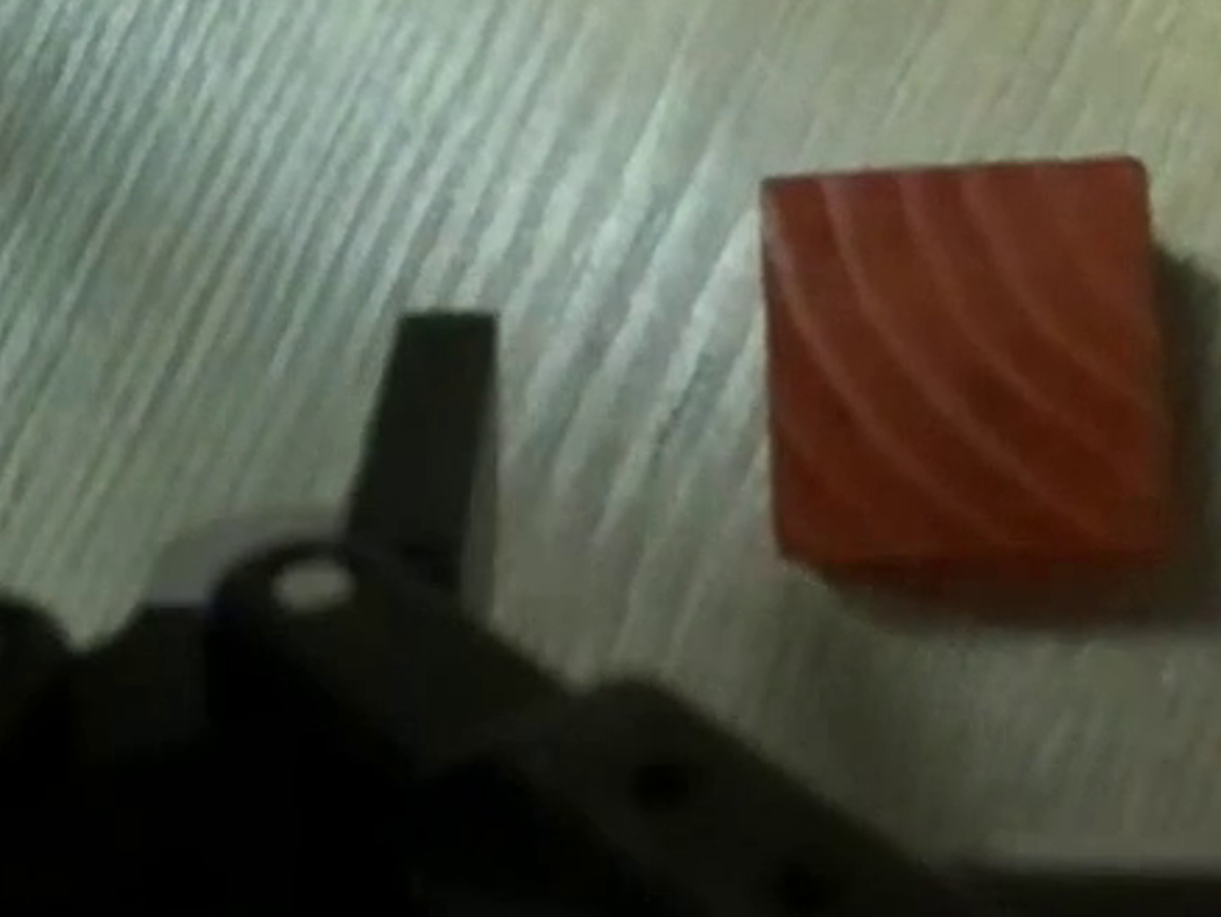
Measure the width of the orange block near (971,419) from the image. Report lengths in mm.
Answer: 41
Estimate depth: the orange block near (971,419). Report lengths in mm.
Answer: 212
